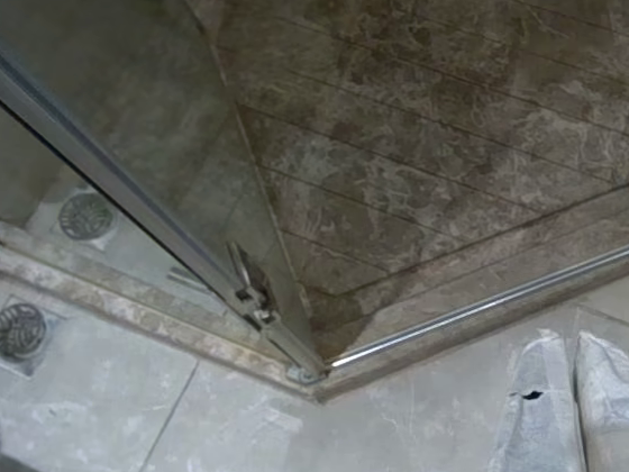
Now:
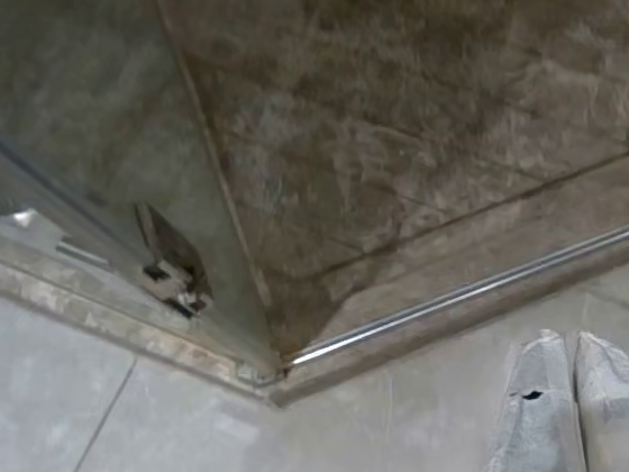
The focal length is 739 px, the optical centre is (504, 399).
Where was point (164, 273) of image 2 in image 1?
[249, 295]
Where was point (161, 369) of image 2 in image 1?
[220, 370]
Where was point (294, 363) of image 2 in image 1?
[334, 366]
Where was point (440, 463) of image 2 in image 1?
[455, 449]
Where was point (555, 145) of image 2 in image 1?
[551, 183]
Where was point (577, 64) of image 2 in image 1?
[570, 113]
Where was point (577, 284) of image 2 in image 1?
[569, 301]
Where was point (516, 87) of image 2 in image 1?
[518, 132]
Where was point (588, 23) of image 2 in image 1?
[579, 78]
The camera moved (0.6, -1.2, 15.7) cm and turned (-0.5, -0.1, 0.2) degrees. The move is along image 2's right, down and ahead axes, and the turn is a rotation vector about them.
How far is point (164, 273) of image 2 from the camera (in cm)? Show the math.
Match in image 1: (249, 295)
Lens distortion: small
With the camera's turn undone = (249, 295) rotated by (0.5, 0.1, -0.2) degrees = (250, 289)
Shift in x = 250 - 164 = 86 px
Pixels from centre = 250 - 504 = -254 px
Depth = (focal length · move right - pixels from centre · move ahead) / shift = (739 · 0.6 - (-254) · 15.7) / 86 = (443.4 - (-3987.8)) / 86 = 4431.2 / 86 = 51.5 cm
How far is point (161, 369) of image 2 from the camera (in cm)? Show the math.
Match in image 1: (220, 370)
Lens distortion: small
With the camera's turn undone = (220, 370) rotated by (0.5, 0.1, -0.2) degrees = (221, 365)
Shift in x = 221 - 161 = 60 px
Pixels from centre = 221 - 504 = -283 px
Depth = (focal length · move right - pixels from centre · move ahead) / shift = (739 · 0.6 - (-283) · 15.7) / 60 = (443.4 - (-4443.1)) / 60 = 4886.5 / 60 = 81.4 cm
